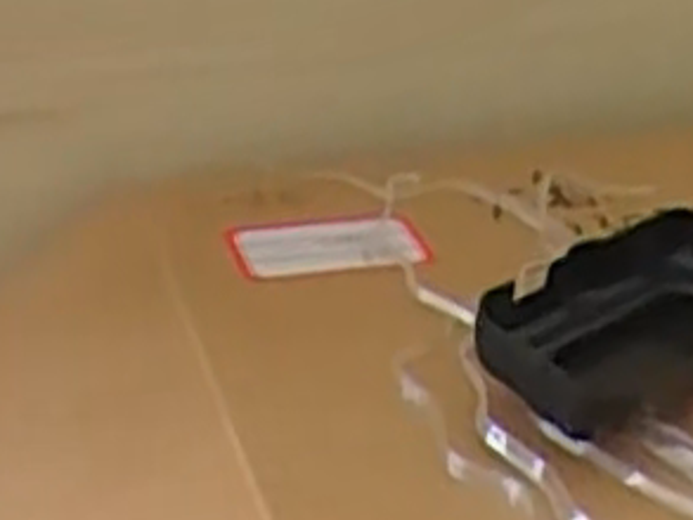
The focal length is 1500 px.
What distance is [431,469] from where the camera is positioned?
0.398 metres

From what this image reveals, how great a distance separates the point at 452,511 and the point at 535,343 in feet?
0.202

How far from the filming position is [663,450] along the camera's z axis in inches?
15.87

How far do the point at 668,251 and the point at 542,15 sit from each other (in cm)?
15.6

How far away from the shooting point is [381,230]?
0.502 m

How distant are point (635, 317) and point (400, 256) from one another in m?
0.080

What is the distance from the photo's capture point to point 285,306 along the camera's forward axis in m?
0.478

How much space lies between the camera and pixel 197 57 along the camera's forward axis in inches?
21.46

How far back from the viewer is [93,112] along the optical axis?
54.3 centimetres

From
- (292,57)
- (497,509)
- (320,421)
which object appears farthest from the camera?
(292,57)

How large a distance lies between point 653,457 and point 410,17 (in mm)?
215

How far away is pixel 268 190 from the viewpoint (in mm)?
535

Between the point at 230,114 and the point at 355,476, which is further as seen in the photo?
the point at 230,114

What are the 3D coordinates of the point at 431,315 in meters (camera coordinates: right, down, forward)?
(0.025, 0.017, 0.452)

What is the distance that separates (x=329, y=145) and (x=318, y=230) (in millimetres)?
70

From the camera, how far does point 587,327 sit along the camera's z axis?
44.4 cm

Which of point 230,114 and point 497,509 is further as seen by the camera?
point 230,114

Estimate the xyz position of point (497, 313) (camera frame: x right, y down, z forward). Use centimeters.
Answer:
(4.1, 1.5, 41.2)

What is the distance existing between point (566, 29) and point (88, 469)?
0.284 metres

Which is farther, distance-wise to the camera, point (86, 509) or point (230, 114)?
point (230, 114)

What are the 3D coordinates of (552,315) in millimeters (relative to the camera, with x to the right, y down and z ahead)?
(59, 16, 434)

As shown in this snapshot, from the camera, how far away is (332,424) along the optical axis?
42.1 centimetres

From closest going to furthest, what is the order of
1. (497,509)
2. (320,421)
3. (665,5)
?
(497,509) < (320,421) < (665,5)
